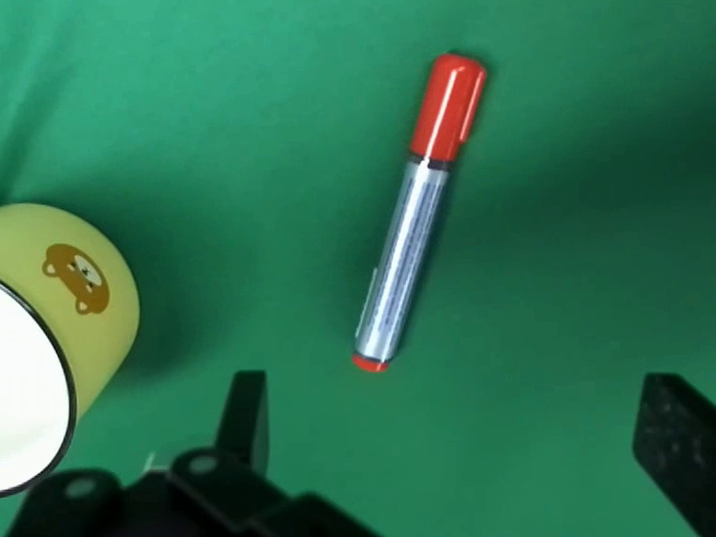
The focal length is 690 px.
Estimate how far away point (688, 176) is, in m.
0.264
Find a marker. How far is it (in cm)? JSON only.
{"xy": [456, 79], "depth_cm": 24.4}
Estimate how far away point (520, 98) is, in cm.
25.9
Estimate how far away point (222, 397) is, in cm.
32.3
